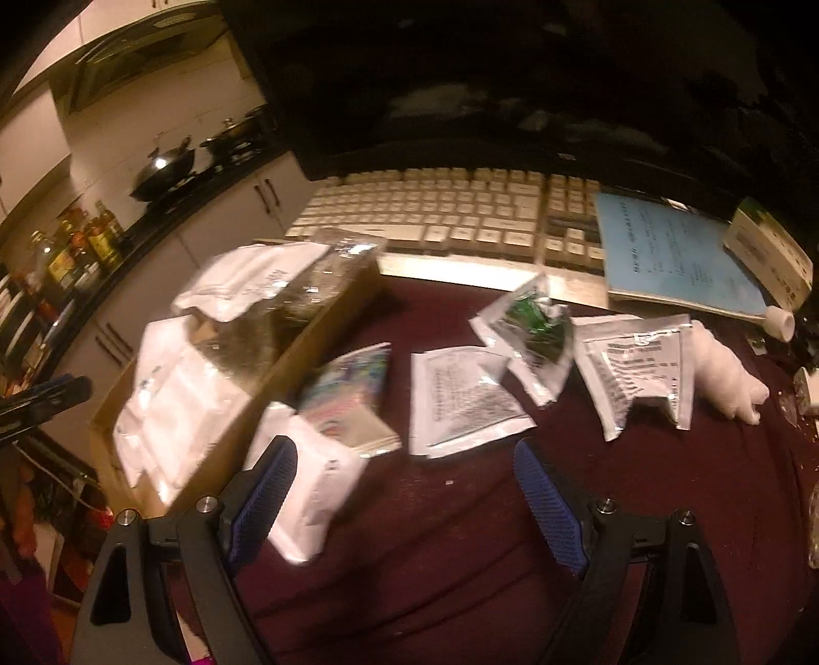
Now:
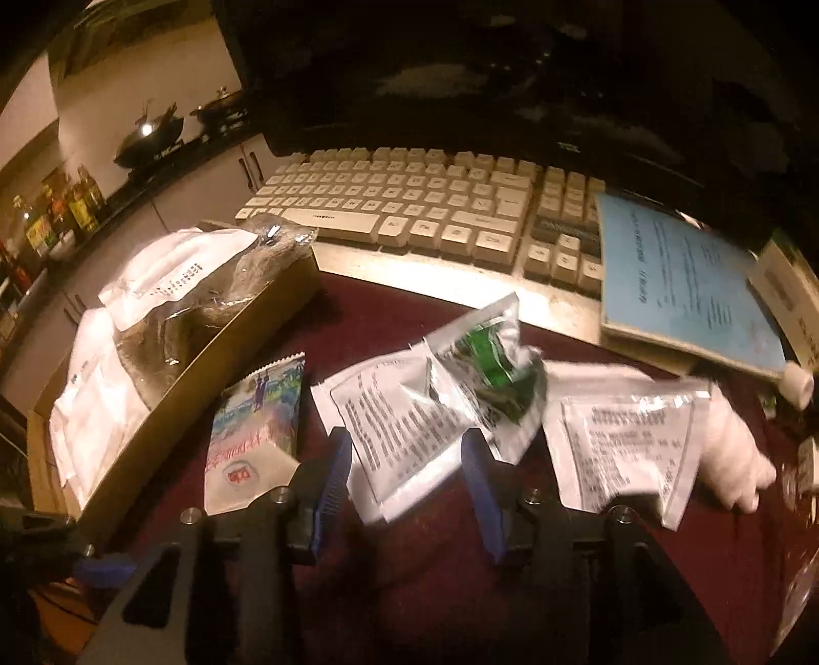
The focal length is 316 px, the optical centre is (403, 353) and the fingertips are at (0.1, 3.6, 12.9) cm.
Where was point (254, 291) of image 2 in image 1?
[338, 289]
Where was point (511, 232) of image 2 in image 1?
[531, 231]
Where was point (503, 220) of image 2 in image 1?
[523, 222]
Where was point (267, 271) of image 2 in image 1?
[348, 273]
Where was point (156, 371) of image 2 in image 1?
[244, 362]
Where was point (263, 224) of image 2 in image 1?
[333, 236]
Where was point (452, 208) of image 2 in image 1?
[482, 216]
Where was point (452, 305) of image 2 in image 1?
[493, 291]
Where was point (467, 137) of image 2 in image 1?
[483, 155]
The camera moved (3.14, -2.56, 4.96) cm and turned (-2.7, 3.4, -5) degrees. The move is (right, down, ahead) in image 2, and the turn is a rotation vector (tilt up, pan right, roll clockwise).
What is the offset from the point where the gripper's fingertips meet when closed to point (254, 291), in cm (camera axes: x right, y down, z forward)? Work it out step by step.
Match in image 1: (338, 289)
Lens distortion: too large to triangulate
Depth ≈ 17.1 cm
Right of the camera ≈ -8.9 cm
Down from the camera ≈ -3.7 cm
From the fingertips = (right, down, depth) − fingertips = (-8.9, -3.7, 17.1) − (0.1, 3.6, 12.9) = (-9.0, -7.3, 4.2) cm
Between the fingers? no
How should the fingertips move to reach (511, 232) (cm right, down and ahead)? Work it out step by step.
Match in image 1: (531, 231)
Lens distortion: too large to triangulate
Depth ≈ 18.9 cm
Right of the camera ≈ 7.1 cm
Down from the camera ≈ -8.0 cm
From the fingertips = (right, down, depth) − fingertips = (7.1, -8.0, 18.9) − (0.1, 3.6, 12.9) = (7.0, -11.6, 6.0) cm
Between the fingers? no
